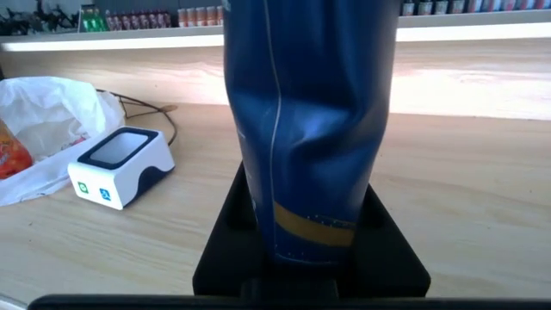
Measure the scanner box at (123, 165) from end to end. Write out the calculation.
True span ~ 14.3 cm
Opposite edges: (81, 196), (164, 137)
Span in pixels = sqrt((164 - 81)**2 + (196 - 137)**2) = 102 px
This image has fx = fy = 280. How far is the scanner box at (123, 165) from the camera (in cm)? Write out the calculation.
Depth = focal length * true span / span in pixels = 280 * 14.3 / 102 = 39.3 cm
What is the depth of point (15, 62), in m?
0.854
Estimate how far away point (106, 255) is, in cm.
33.1
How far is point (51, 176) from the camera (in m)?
0.436
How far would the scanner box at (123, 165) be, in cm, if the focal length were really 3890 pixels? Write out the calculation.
Depth = focal length * true span / span in pixels = 3890 * 14.3 / 102 = 545.4 cm
